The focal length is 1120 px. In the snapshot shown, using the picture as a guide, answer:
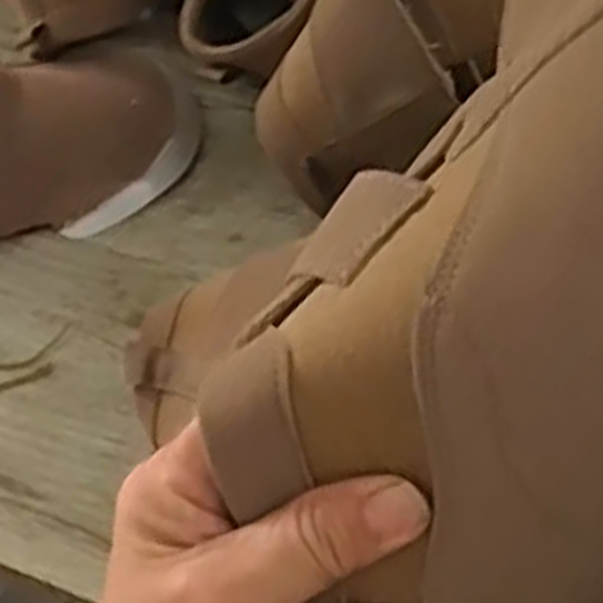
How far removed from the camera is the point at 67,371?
60.4 cm

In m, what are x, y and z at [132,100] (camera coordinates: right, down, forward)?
(-0.104, -0.124, 0.683)

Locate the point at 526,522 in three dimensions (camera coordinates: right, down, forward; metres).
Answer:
(0.051, 0.050, 0.255)

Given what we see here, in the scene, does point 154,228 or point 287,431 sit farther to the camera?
point 154,228

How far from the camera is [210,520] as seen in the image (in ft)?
0.917

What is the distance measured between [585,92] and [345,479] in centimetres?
10.8

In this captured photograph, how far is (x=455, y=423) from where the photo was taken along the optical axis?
25.3 centimetres

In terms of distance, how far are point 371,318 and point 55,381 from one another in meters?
0.373

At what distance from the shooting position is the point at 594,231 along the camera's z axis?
0.241 meters

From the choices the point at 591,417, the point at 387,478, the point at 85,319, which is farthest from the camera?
the point at 85,319

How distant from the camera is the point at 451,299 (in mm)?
251

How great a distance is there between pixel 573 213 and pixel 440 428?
0.056 meters

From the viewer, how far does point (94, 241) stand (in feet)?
2.217

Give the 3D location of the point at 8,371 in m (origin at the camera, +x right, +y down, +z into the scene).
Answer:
(-0.160, 0.038, 0.606)

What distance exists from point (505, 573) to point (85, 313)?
1.335 feet

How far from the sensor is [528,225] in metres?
0.249

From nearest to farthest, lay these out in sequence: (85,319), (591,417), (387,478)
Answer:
(591,417) → (387,478) → (85,319)

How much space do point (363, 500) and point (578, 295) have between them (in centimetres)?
7.1

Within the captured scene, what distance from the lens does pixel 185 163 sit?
69.6cm

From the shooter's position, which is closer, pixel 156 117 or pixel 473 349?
pixel 473 349

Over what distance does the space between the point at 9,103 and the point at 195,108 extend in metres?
0.118

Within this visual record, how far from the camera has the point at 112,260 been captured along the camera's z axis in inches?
26.13
